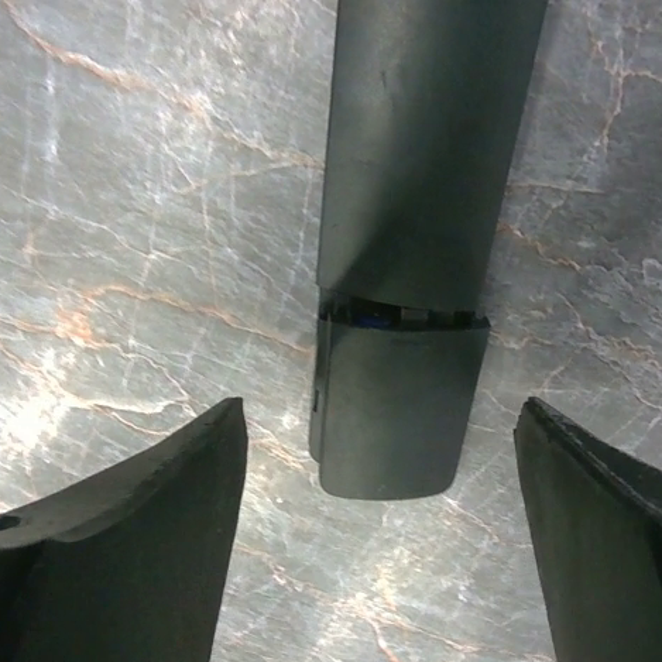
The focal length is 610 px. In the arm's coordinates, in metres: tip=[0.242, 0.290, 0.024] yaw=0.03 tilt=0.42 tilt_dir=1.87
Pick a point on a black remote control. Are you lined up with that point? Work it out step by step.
Black remote control: pixel (421, 184)
Where the gripper would land: (381, 407)
Error right in the picture ~ 0.008 m
Error up in the picture ~ 0.055 m
Picture right, in the arm's axes = (cos(yaw), sin(yaw)) = (cos(0.03), sin(0.03)) = (1.000, 0.030)
Picture up, in the arm's axes = (-sin(yaw), cos(yaw)) = (-0.030, 1.000)
Move = error right * picture right + error up * picture up = 0.008 * (1.000, 0.030) + 0.055 * (-0.030, 1.000) = (0.006, 0.055) m
Goal = tip + move = (0.242, 0.290) + (0.006, 0.055) = (0.248, 0.345) m
Distance to move = sqrt(0.006**2 + 0.055**2) = 0.055 m
Lined up (within 0.02 m)? 0.055 >= 0.02, so no
